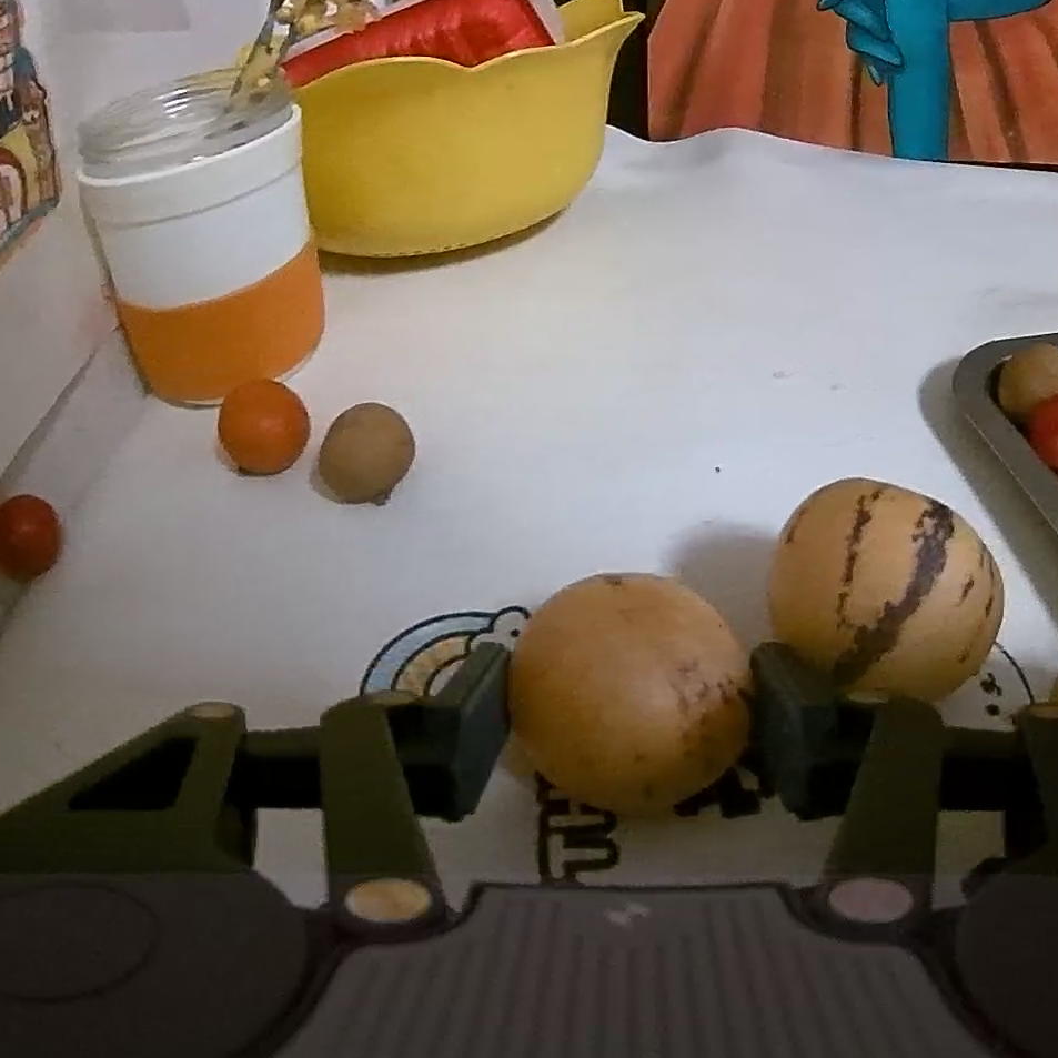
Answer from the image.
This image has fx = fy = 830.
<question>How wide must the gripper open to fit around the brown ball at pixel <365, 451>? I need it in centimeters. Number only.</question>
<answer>2.5</answer>
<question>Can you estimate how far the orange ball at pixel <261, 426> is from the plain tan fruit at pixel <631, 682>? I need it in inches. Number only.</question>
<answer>6.1</answer>
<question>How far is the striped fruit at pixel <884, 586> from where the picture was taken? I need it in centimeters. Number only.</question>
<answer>14.1</answer>
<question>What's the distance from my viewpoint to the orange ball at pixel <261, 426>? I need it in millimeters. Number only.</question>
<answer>232</answer>
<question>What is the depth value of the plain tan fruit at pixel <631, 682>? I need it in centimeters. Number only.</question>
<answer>13.3</answer>
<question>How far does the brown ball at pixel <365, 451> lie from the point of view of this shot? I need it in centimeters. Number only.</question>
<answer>22.3</answer>
